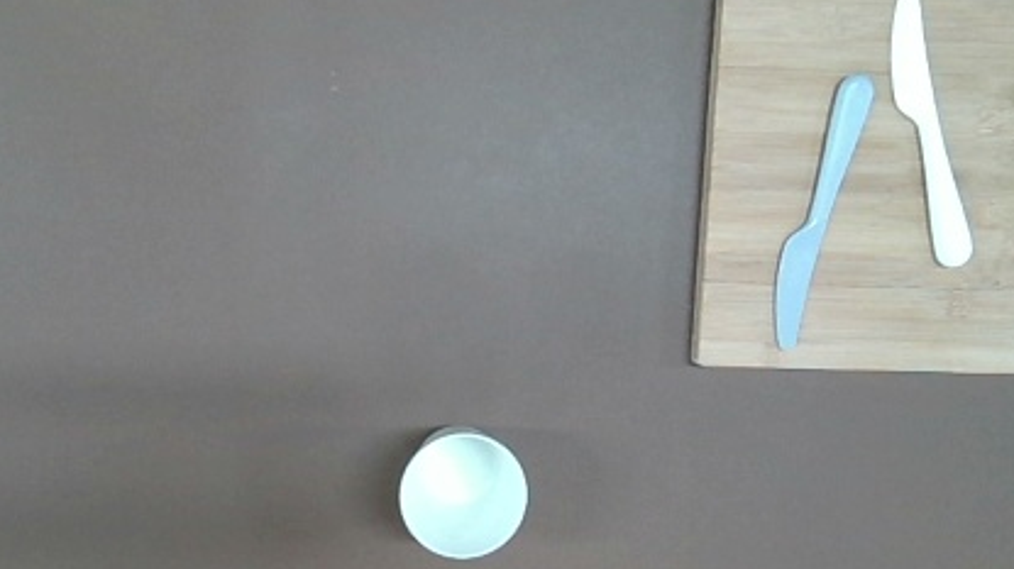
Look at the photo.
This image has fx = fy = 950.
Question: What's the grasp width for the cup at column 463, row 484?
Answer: About 7.7 centimeters.

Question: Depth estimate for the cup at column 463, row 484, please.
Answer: Around 60.1 centimeters.

